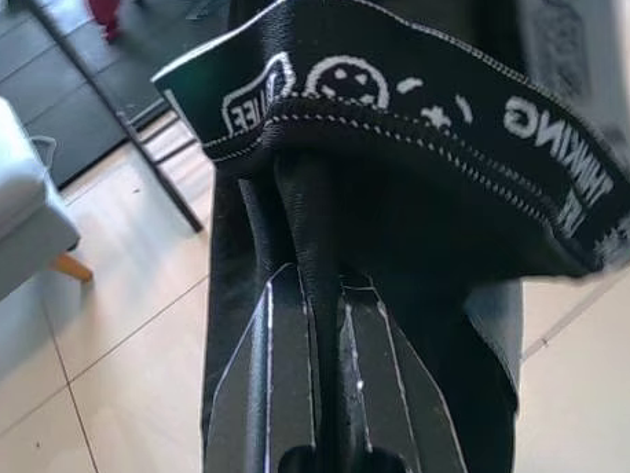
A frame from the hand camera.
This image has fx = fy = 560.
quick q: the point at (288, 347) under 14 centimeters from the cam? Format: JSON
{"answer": true}
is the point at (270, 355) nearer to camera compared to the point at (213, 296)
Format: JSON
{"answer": true}
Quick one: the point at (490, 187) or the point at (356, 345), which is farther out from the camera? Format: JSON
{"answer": "point at (490, 187)"}
